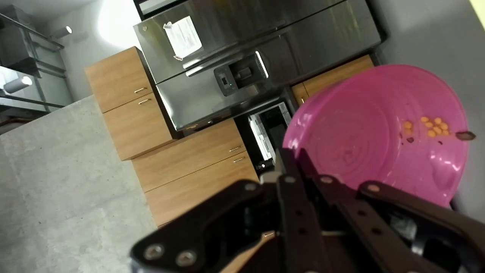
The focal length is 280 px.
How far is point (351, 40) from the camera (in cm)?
214.2
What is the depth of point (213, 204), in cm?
10.5
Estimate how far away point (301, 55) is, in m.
2.153
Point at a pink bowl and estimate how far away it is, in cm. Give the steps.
Pixel: (348, 125)
Endpoints: (302, 105), (467, 151)
Size in the image = sqrt((467 - 302)^2 + (151 - 105)^2) = 171 px
Real size ≈ 11.1 cm
Depth = focal length * real size / size in the image = 280 * 11.1 / 171 = 18.2 cm
